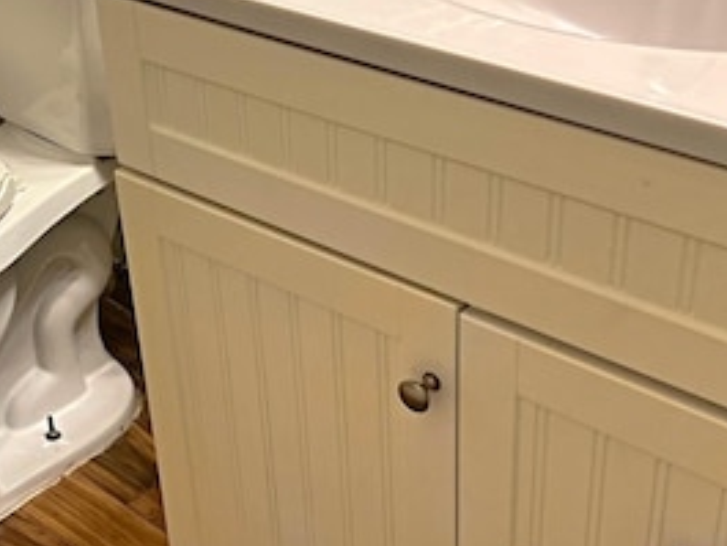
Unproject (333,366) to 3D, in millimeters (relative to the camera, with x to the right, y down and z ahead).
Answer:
(-25, 76, 1169)

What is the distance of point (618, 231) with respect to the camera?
3.03 ft

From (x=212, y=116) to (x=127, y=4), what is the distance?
117 millimetres

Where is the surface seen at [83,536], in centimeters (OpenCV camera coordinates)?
(-35, 33, 177)

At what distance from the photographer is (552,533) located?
1.09 m

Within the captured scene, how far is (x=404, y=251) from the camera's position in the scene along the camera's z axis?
1.06 m

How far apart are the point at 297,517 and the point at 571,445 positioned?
1.14 feet

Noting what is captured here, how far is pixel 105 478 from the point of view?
1868 millimetres

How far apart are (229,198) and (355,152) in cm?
16

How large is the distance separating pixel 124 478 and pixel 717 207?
3.84ft

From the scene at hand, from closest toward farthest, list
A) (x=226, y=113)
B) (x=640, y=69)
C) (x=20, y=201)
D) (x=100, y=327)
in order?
(x=640, y=69) → (x=226, y=113) → (x=20, y=201) → (x=100, y=327)

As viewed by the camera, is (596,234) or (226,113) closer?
(596,234)

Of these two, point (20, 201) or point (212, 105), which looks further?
point (20, 201)

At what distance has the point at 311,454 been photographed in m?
1.24

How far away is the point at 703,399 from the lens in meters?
0.94

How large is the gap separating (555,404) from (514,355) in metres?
0.04

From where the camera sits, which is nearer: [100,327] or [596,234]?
[596,234]

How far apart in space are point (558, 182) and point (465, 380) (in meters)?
0.20

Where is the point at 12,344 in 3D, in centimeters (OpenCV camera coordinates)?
(-46, 9, 184)

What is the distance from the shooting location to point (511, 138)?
95 centimetres

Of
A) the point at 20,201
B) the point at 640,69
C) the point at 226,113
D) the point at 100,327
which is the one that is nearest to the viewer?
the point at 640,69

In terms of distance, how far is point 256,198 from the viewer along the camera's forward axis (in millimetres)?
1141

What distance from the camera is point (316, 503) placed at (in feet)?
4.16
